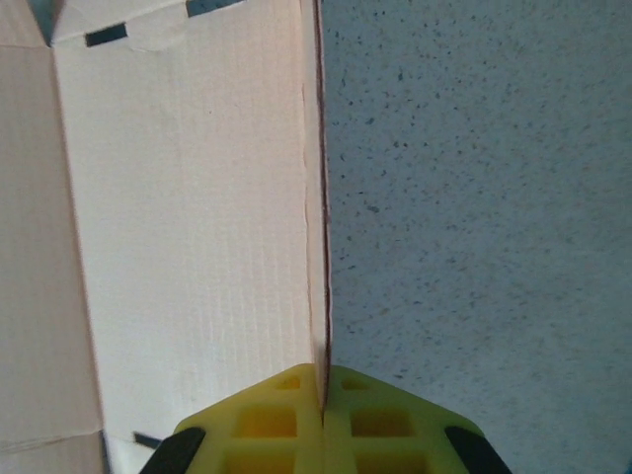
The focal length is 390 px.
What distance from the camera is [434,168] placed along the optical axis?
229 mm

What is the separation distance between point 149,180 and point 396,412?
11.5 centimetres

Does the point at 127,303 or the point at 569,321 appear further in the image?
the point at 569,321

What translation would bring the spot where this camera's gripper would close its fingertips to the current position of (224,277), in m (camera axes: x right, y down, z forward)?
(-0.034, -0.021, 0.045)

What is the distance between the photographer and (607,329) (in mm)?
332

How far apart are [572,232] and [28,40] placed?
13.55 inches

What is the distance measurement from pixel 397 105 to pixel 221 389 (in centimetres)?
16.8

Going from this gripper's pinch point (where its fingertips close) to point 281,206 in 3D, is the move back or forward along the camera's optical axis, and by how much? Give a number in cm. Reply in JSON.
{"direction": "forward", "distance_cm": 3.6}

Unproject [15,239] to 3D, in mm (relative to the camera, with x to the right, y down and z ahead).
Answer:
(-109, -1, 138)

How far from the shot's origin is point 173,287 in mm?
143

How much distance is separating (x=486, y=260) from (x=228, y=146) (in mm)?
194

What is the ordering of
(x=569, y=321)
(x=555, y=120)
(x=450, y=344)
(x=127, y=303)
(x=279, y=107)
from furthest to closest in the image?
(x=569, y=321) → (x=555, y=120) → (x=450, y=344) → (x=127, y=303) → (x=279, y=107)

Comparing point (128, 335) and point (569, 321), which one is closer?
point (128, 335)

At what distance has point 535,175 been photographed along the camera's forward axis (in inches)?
10.62

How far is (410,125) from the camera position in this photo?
218 millimetres

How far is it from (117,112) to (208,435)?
0.400 feet

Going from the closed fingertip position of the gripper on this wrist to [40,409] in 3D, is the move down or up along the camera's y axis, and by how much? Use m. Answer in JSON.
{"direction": "down", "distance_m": 0.030}

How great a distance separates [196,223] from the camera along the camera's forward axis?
13.8cm

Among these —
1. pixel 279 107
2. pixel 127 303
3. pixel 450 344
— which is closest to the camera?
pixel 279 107

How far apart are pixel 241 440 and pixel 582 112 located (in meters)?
0.333

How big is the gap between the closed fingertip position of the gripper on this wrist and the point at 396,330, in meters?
0.144

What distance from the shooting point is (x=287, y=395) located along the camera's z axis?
75mm

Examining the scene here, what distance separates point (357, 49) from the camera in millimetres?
199

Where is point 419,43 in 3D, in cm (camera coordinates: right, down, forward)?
(5.7, -11.1, 21.5)

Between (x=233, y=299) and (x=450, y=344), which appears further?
(x=450, y=344)

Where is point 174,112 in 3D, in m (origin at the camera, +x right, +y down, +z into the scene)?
(-0.050, -0.045, 0.134)

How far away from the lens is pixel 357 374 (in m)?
0.084
